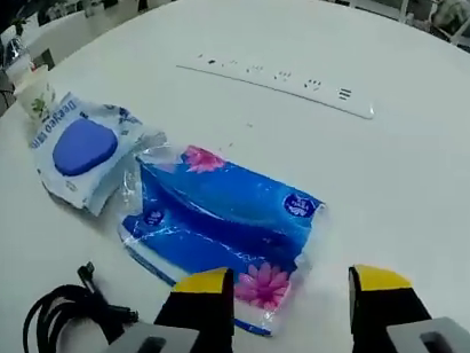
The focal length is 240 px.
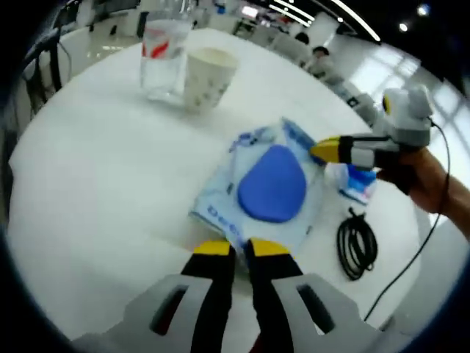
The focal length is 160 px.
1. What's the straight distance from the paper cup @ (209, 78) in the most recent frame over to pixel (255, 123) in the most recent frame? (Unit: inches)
Approx. 4.3 inches.
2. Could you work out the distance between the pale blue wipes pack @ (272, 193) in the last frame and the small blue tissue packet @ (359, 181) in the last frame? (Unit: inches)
Approx. 9.7 inches.
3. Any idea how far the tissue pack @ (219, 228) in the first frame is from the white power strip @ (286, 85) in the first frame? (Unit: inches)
Approx. 8.2 inches.
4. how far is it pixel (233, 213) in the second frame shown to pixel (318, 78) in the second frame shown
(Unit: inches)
Approx. 99.9 inches.
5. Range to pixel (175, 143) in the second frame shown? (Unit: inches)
Approx. 6.4 inches.
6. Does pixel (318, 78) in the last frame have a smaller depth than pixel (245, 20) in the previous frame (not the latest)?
Nope.
